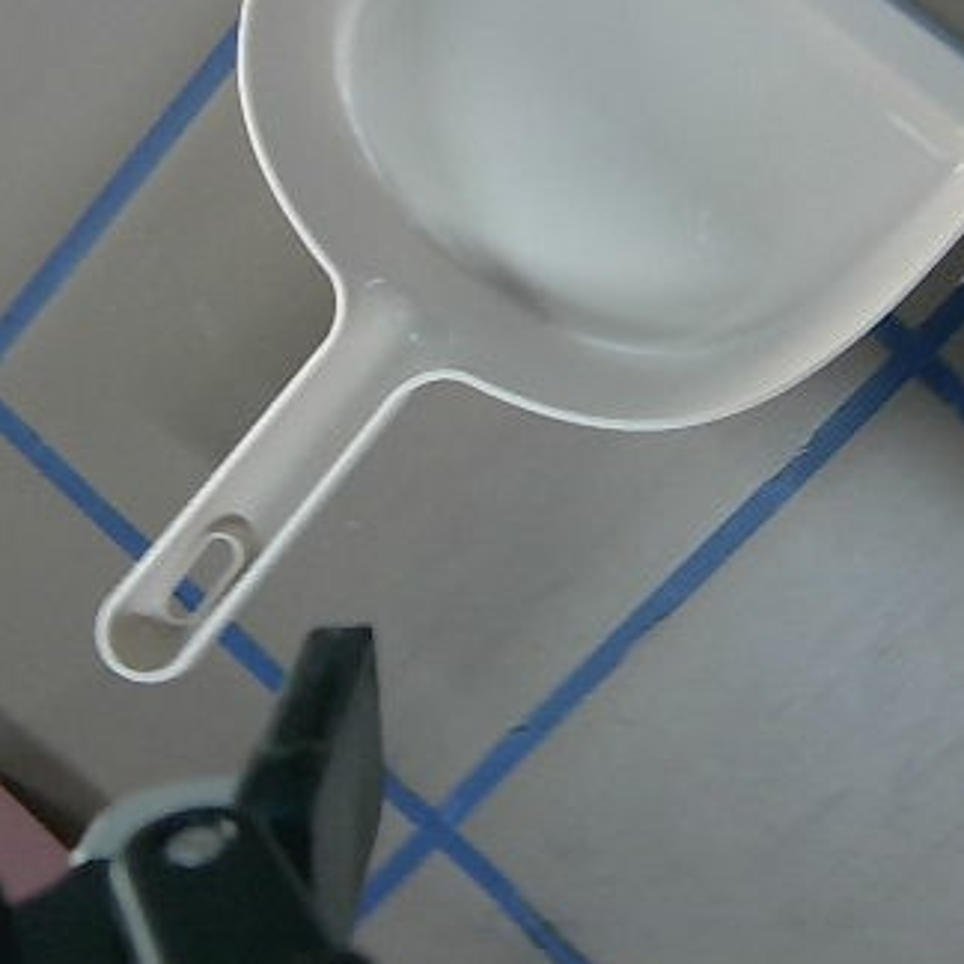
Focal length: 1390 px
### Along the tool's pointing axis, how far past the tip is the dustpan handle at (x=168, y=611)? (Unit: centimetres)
24 cm.

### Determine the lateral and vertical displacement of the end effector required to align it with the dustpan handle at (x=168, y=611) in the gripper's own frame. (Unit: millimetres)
144 mm to the left, then 98 mm down.

